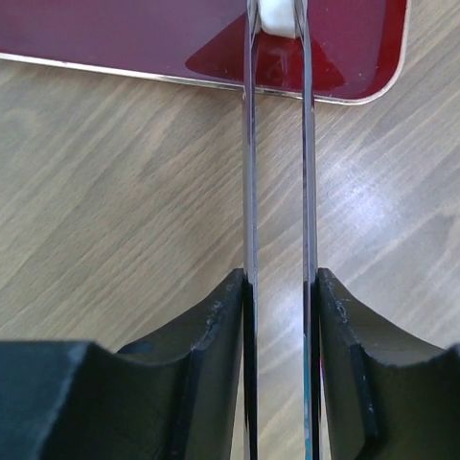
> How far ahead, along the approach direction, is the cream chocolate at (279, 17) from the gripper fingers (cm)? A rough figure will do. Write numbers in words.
Twelve centimetres
